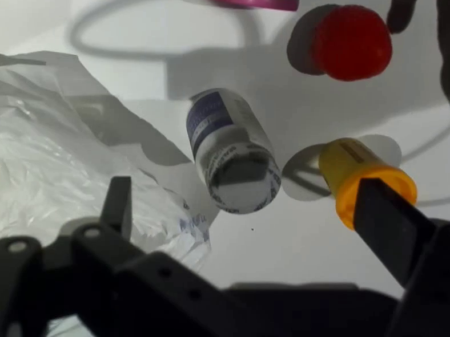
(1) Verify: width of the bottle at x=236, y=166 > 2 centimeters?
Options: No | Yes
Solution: Yes
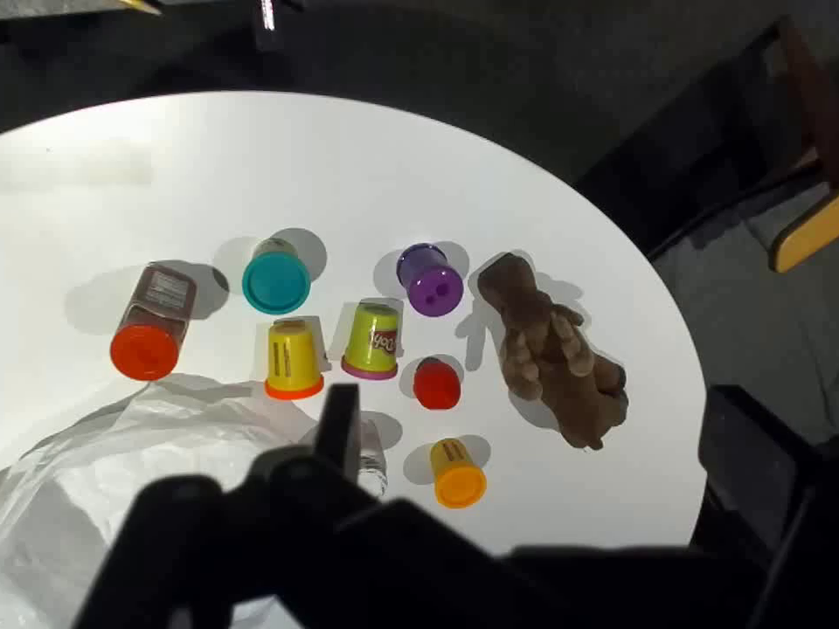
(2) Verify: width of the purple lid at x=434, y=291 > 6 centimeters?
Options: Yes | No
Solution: No
